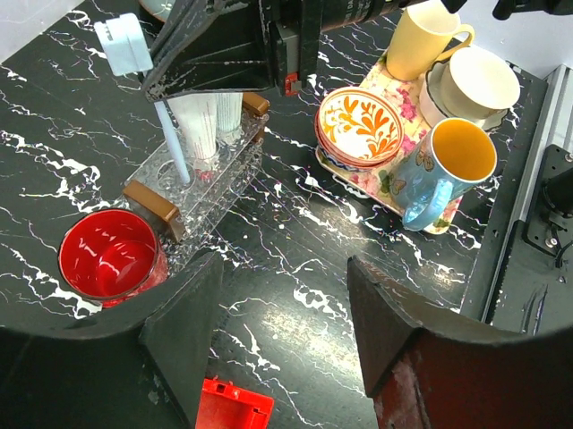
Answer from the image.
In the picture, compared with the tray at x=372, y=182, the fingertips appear lower.
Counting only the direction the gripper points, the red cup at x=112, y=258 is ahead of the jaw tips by 5 inches.
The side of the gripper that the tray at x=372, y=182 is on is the right.
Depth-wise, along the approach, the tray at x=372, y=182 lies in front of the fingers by 11 inches.
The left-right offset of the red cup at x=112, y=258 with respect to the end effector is 8 inches left.
